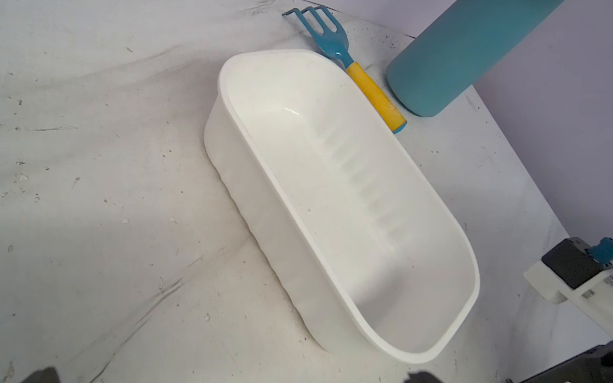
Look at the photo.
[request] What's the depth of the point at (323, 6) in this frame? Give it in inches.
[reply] Roughly 22.3 inches.
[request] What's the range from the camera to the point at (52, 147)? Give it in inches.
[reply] Roughly 8.6 inches.
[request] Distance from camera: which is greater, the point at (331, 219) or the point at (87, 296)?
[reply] The farther one is the point at (331, 219).
